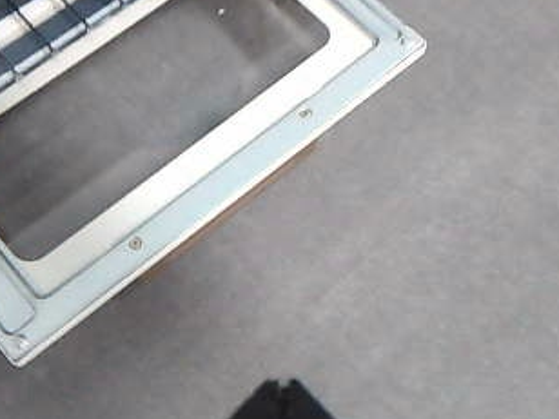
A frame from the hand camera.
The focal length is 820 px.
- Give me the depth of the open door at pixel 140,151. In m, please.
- 0.510 m.
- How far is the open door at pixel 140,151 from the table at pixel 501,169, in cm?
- 22.3 cm.
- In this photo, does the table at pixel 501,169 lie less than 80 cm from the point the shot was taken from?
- Yes.
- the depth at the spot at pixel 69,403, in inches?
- 17.6 in.
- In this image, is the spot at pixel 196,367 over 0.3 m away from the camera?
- Yes.
